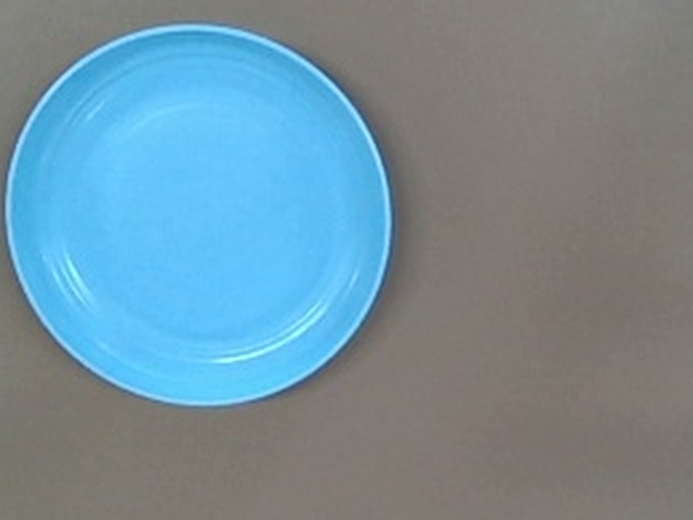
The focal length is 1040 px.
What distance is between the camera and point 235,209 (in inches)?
21.71

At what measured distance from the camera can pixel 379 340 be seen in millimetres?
567

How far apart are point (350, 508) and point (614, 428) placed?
0.509ft

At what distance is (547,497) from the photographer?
1.906 feet

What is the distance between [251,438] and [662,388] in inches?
9.06

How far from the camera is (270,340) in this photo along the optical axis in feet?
1.848

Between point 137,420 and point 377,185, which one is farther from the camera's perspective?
point 137,420

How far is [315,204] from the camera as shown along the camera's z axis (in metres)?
0.548

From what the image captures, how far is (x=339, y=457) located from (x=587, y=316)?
159mm

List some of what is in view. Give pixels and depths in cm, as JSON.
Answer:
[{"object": "blue plate", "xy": [203, 217], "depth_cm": 55.3}]

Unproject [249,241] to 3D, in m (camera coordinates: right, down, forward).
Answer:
(-0.052, -0.010, 0.554)

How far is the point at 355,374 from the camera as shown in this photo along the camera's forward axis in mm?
572

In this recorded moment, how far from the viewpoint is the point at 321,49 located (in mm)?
539

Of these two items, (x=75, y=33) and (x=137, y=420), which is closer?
(x=75, y=33)

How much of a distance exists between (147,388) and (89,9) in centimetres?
20.4

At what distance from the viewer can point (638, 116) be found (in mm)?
540

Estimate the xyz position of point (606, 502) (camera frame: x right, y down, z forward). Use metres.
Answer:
(0.147, 0.138, 0.580)

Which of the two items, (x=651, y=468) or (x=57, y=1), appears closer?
(x=57, y=1)
